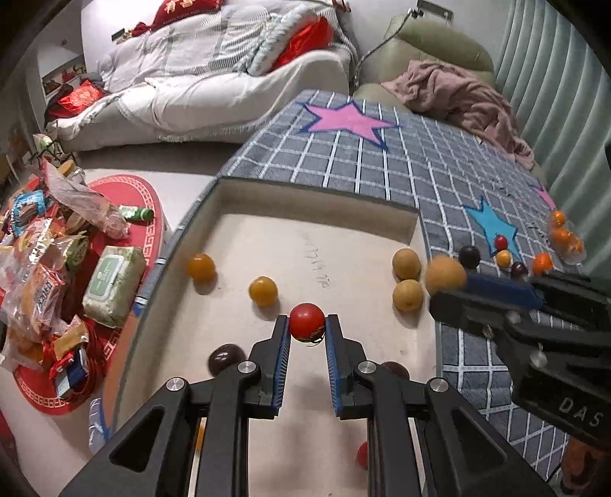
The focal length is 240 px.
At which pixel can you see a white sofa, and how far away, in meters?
(214, 84), 0.805 meters

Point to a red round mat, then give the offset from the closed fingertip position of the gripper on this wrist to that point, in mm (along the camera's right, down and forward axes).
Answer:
(130, 199), offset (-504, -210, 381)

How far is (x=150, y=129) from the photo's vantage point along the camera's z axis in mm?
961

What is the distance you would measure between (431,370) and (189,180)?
1.29m

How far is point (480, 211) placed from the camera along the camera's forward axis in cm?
28.2

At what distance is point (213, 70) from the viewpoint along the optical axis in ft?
3.37

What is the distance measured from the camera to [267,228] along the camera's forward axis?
224mm

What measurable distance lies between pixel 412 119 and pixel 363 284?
0.49 metres

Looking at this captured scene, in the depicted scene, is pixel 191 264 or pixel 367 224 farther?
pixel 367 224

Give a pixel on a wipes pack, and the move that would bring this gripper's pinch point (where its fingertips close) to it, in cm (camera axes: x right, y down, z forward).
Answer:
(113, 285), offset (-34.5, 0.8, 18.2)

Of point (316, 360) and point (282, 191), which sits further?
point (282, 191)

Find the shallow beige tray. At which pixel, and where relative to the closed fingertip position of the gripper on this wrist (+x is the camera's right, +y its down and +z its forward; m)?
(317, 199), offset (0.009, -0.095, 0.094)

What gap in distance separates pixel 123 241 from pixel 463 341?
25.40 inches

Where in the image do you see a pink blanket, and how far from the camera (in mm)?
(470, 99), 621 mm

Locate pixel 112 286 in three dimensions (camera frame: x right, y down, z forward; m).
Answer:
(-0.348, 0.044, 0.309)

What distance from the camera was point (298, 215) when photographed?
234 mm

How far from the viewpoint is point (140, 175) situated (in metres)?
1.12

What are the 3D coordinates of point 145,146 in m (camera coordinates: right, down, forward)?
(-1.190, -0.834, 1.267)

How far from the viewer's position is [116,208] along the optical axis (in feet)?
1.41

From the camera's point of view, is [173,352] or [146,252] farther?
[146,252]

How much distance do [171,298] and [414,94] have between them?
94.8 cm

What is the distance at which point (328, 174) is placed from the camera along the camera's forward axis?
0.936 ft

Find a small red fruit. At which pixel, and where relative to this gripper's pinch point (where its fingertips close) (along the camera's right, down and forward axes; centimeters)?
(306, 322), offset (-0.1, -0.5, -1.6)
